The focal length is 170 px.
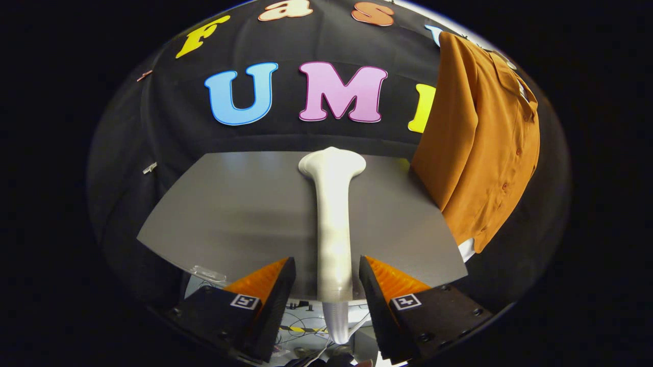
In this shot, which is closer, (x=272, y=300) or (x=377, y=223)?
(x=272, y=300)

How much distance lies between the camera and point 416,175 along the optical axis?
308 millimetres

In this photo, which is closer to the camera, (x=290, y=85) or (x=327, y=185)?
(x=327, y=185)

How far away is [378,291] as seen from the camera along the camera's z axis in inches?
3.25

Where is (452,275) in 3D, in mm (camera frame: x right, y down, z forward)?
(157, 125, 141)

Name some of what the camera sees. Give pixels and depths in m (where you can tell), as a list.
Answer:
- grey table (235, 214): 0.211 m
- orange shirt (479, 147)

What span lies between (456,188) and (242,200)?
1.118 feet

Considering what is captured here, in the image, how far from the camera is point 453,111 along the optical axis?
158 mm

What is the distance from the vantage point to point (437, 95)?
189mm

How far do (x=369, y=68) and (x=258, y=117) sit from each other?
0.51m

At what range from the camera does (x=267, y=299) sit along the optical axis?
0.233ft

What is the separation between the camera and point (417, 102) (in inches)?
23.55

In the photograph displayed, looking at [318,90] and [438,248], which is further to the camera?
[318,90]

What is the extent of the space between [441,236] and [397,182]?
136 millimetres

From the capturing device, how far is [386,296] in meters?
0.07

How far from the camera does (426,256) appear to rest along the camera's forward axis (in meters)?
0.17

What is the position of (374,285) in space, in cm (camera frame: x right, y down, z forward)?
(3.0, 7.3, 9.1)
